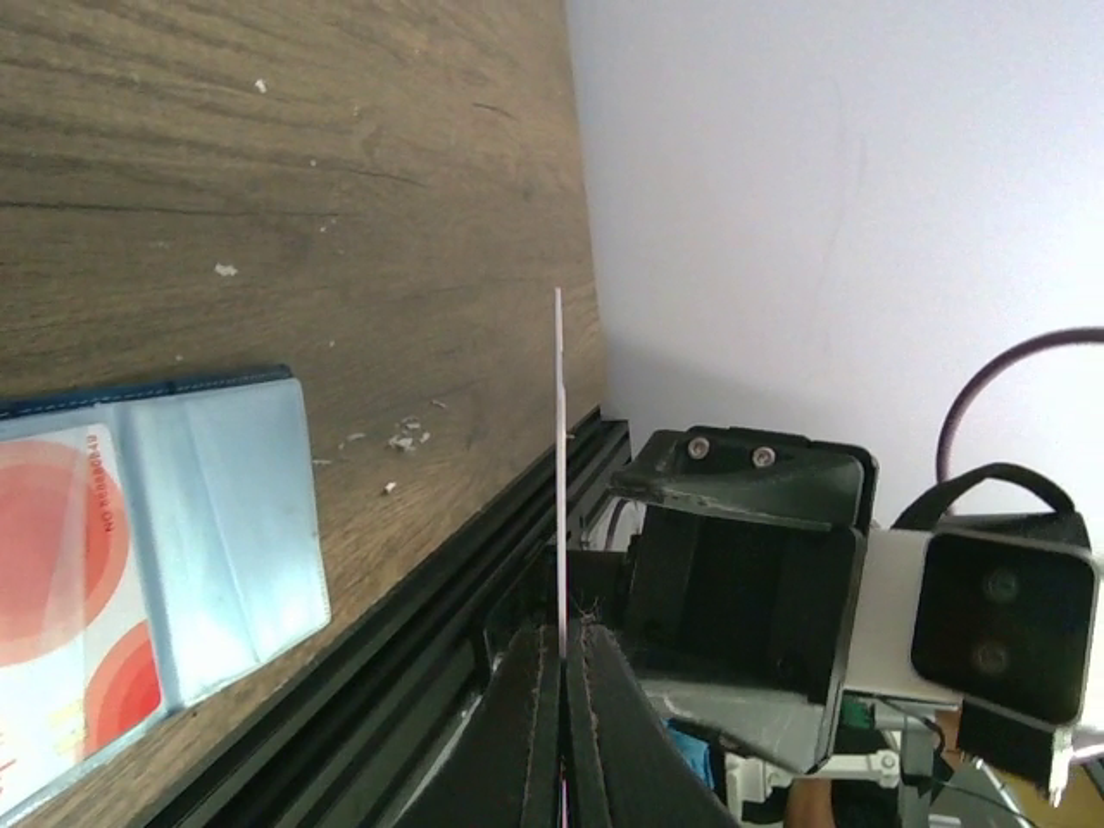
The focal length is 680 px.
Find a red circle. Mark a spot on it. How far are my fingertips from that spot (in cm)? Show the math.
Where the fingertips would meet: pixel (563, 666), depth: about 9.5 cm
Red circle: pixel (43, 526), depth: about 16.7 cm
Ahead = object depth - fingertip depth = 16.7 - 9.5 = 7.2 cm
Right of the fingertips: about -12.9 cm
Down from the fingertips: about -0.8 cm
Total distance = sqrt(ahead^2 + right^2 + down^2) = sqrt(7.2^2 + (-12.9)^2 + (-0.8)^2) = 14.8 cm
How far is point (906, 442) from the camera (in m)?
0.67
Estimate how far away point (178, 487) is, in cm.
20.5
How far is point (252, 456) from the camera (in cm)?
23.0
